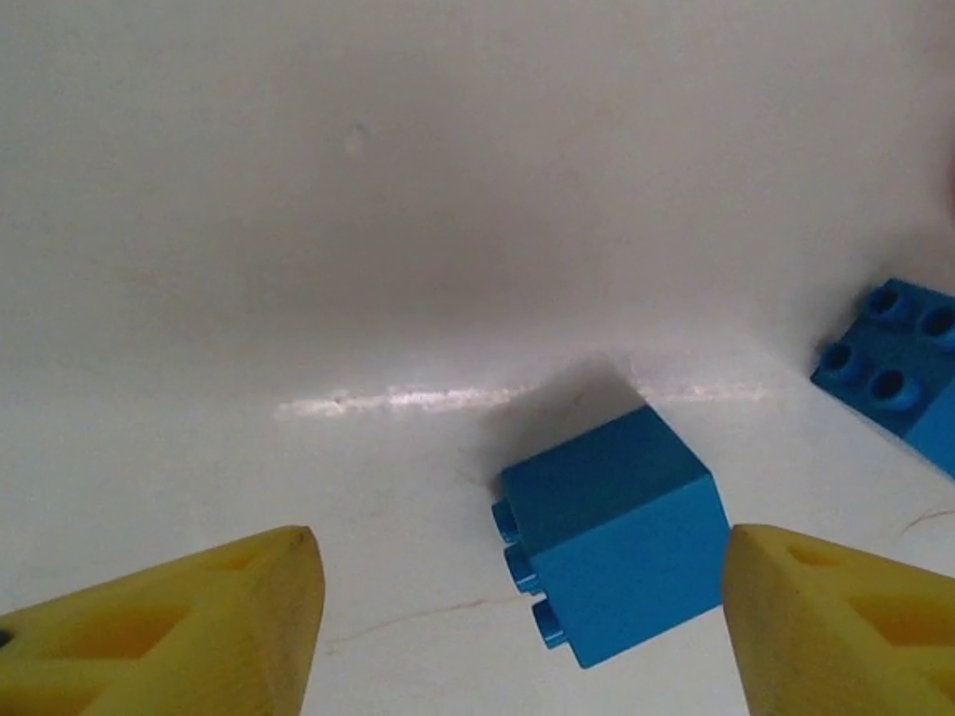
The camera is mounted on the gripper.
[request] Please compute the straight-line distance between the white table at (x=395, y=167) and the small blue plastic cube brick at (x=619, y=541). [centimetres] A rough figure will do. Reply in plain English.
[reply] The estimated distance from the small blue plastic cube brick at (x=619, y=541) to the white table at (x=395, y=167) is 8 centimetres.
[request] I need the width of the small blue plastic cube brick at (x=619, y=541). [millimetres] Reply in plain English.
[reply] Width-wise, the small blue plastic cube brick at (x=619, y=541) comes in at 38 millimetres.
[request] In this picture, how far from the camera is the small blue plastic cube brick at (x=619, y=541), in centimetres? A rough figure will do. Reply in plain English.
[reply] The camera sees the small blue plastic cube brick at (x=619, y=541) at a depth of 12 centimetres.
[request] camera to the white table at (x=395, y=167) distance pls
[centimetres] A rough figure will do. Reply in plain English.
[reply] Seen from the camera, the white table at (x=395, y=167) lies at a depth of 13 centimetres.
